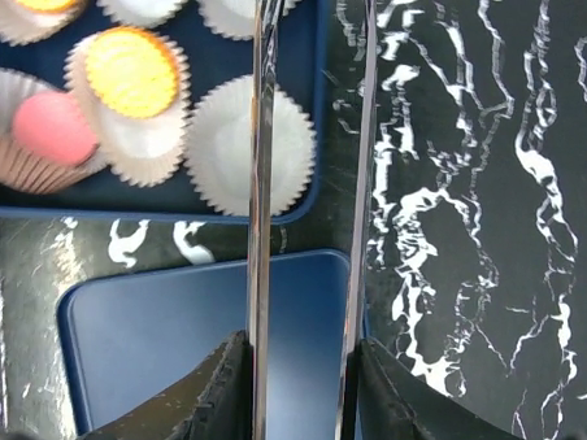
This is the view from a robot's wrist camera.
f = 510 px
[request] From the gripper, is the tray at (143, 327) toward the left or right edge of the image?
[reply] left
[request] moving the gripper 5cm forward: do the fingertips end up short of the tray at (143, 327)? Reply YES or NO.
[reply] YES.
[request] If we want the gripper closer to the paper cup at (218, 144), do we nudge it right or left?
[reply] left
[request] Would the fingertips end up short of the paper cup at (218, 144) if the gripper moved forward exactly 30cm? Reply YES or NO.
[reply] NO.
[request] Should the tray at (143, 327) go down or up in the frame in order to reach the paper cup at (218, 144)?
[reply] up
